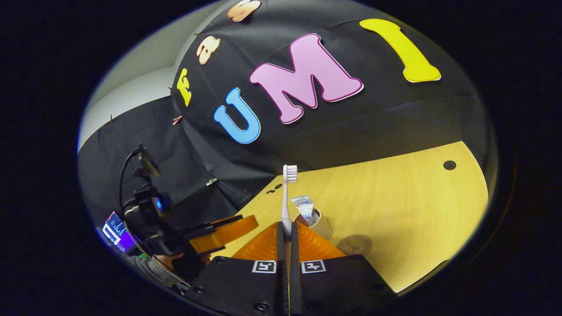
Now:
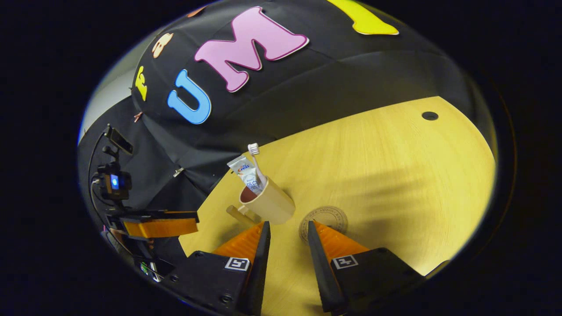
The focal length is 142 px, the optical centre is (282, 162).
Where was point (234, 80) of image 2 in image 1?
[289, 112]
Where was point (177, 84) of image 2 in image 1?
[227, 101]
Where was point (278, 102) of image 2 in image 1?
[325, 138]
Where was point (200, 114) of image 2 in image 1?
[247, 135]
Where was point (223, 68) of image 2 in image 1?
[279, 98]
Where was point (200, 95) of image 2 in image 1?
[251, 118]
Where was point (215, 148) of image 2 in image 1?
[252, 166]
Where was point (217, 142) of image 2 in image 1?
[257, 162]
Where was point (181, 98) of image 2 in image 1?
[229, 115]
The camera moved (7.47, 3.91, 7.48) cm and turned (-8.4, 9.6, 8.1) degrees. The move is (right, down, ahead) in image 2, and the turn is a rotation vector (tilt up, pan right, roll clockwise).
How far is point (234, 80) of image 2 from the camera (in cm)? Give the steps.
Match in image 1: (289, 112)
Lens distortion: too large to triangulate
Depth ≈ 40.8 cm
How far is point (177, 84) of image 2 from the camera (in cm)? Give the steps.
Match in image 1: (227, 101)
Lens distortion: too large to triangulate
Depth ≈ 42.6 cm
